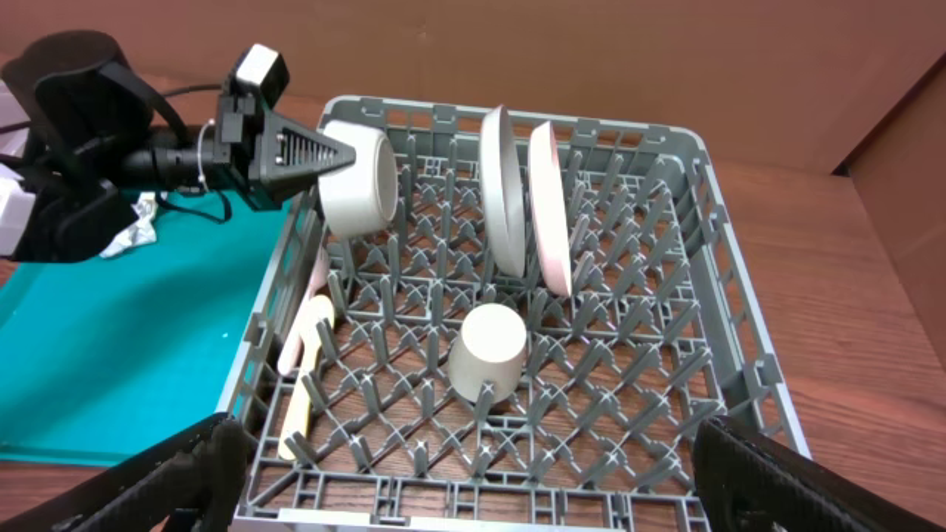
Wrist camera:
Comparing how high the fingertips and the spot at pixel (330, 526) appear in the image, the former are higher.
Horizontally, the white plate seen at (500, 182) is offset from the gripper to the right.
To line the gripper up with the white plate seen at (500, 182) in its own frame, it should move 0.026 m right and 0.040 m down.
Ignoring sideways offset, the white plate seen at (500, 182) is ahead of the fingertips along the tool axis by 0.348 m.
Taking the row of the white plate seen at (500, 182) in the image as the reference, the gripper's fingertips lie below it.
